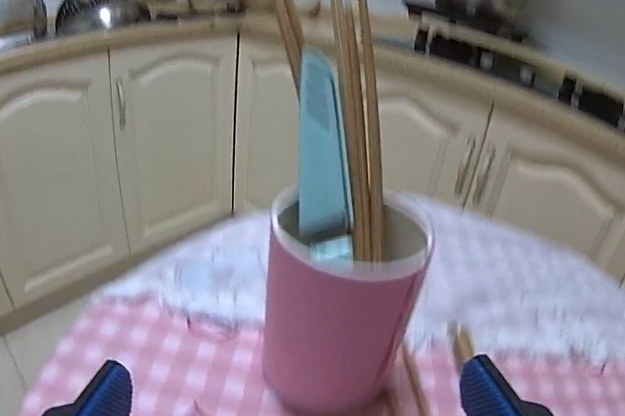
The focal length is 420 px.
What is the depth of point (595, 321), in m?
0.306
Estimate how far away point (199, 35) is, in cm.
108.6
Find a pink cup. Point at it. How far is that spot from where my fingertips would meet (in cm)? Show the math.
Where the fingertips would meet: at (293, 355), depth: about 13.1 cm
Pink cup: at (333, 321), depth: about 18.7 cm
Ahead = object depth - fingertip depth = 18.7 - 13.1 = 5.6 cm
Right of the fingertips: about 1.8 cm
Down from the fingertips: about -0.1 cm
Distance = sqrt(ahead^2 + right^2 + down^2) = sqrt(5.6^2 + 1.8^2 + (-0.1)^2) = 5.9 cm
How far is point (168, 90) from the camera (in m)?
1.110
